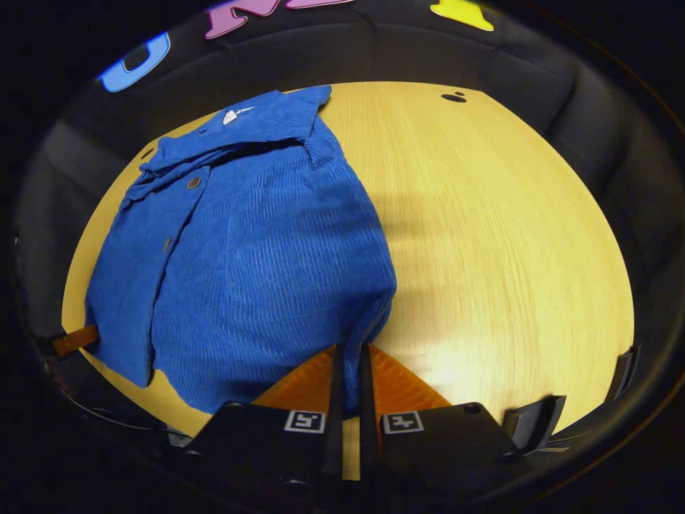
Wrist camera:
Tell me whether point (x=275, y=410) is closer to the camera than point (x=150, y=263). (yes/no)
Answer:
Yes.
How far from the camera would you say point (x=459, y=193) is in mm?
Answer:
About 190 mm.
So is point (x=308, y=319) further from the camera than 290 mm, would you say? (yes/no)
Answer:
No.
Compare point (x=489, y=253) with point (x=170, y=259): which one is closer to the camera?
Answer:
Point (x=489, y=253).
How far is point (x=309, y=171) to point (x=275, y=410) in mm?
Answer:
About 222 mm.
